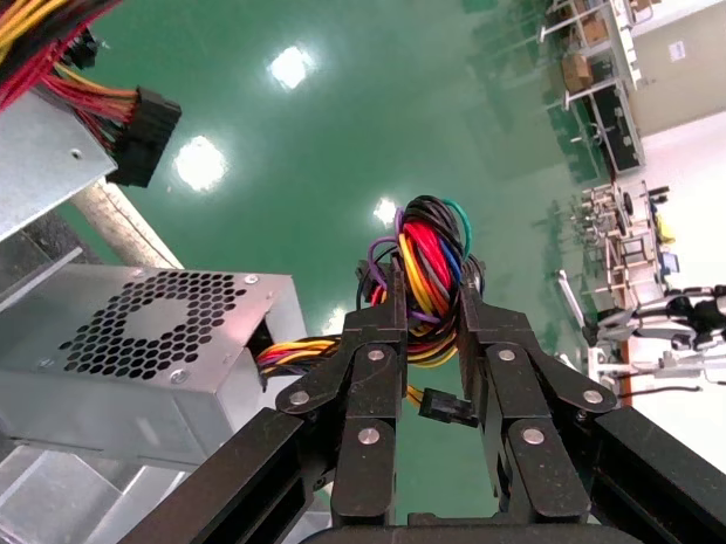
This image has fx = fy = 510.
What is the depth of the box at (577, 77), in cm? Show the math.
Actual size ≈ 31.7 cm
Edges: (573, 54), (580, 91)
Size in the image = √((580 − 573)² + (91 − 54)²) = 38 px
Distance = focal length × actual size ÷ size in the image = 510 × 31.7 ÷ 38 = 425.4 cm
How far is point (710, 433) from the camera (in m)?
3.451
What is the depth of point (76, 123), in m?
0.205
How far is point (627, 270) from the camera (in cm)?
398.0
